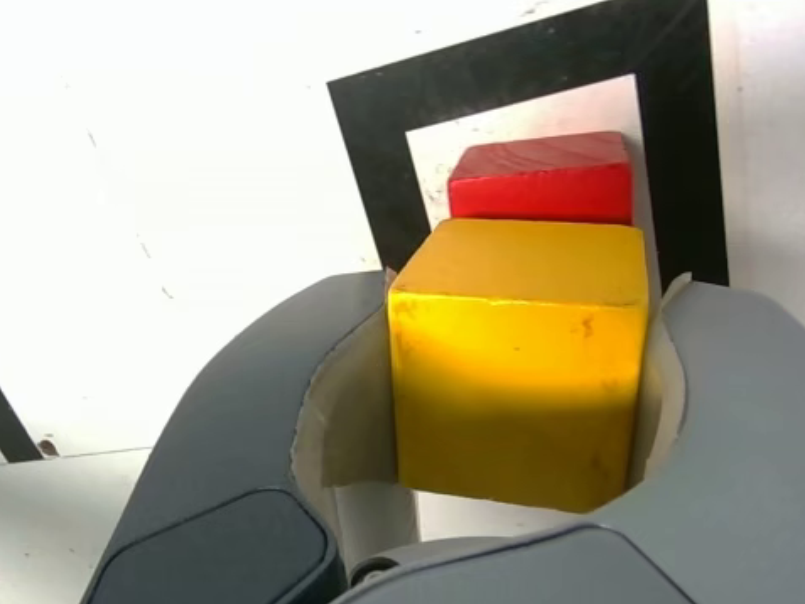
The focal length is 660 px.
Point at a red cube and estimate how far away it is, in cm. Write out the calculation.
Location: (571, 177)
Edges: (451, 177), (630, 177)
Apparent span = 630 - 451 = 179 px
True span: about 3.8 cm
Distance from the camera = focal length * true span / apparent span = 660 * 3.8 / 179 = 14.0 cm
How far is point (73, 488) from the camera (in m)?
0.281
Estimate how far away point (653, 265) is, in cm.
18.7
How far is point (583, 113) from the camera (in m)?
0.172
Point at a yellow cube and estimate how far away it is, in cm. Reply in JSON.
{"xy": [518, 318], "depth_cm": 10.0}
